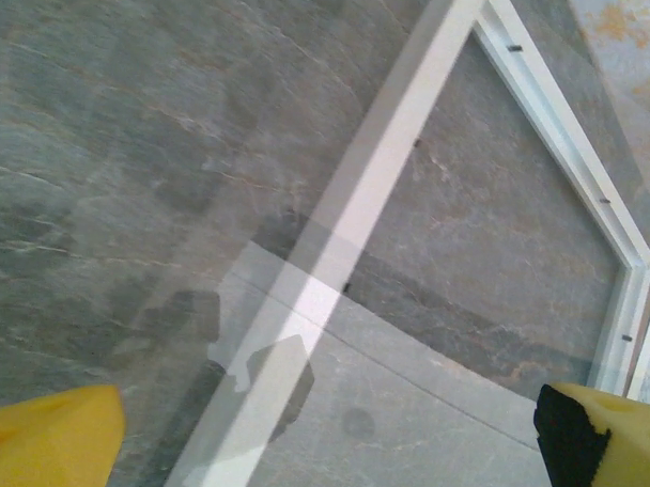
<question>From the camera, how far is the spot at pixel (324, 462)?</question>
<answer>211 mm</answer>
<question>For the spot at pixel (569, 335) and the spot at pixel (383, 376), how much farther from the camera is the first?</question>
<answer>126 mm</answer>
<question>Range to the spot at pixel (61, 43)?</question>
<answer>143 mm</answer>
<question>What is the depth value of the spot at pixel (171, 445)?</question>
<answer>166 mm</answer>
